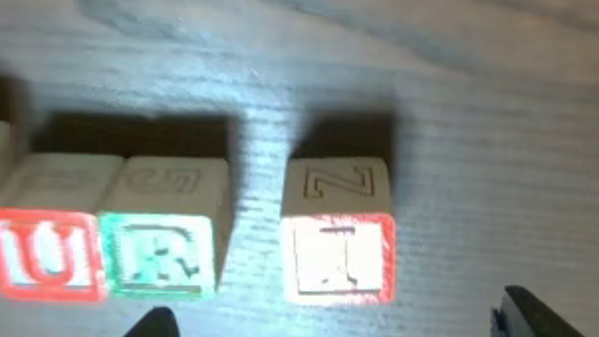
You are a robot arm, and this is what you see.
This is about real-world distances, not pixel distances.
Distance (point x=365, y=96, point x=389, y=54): 1.4 centimeters.
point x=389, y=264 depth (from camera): 17.4 centimeters.
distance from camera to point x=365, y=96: 18.2 centimeters.
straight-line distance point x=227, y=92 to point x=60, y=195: 5.3 centimeters.
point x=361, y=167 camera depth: 18.8 centimeters.
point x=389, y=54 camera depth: 17.6 centimeters.
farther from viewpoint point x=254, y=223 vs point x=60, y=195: Point x=254, y=223.
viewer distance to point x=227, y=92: 18.4 centimeters.
